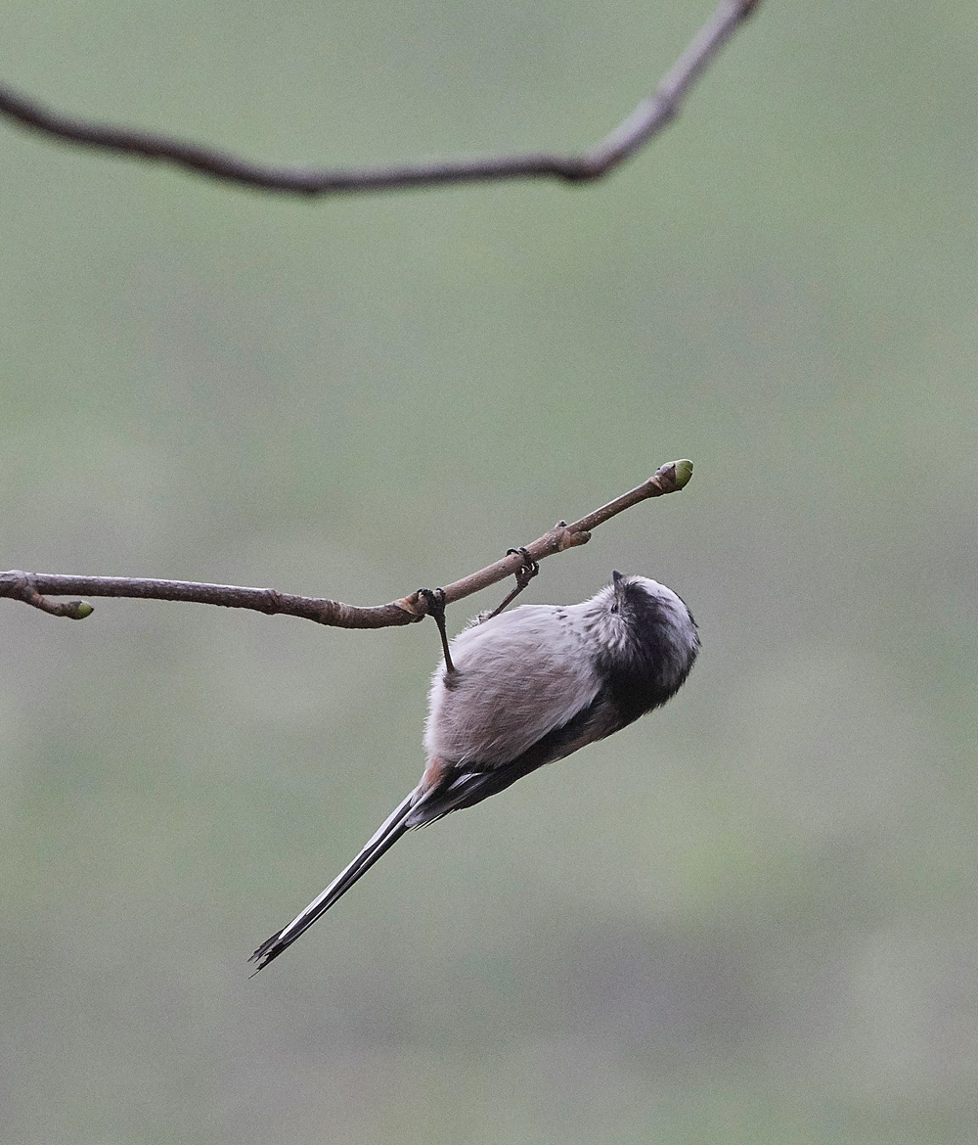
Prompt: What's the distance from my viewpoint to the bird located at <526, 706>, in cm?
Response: Approximately 48.1 centimeters.

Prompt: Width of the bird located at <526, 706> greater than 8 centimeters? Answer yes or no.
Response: No.

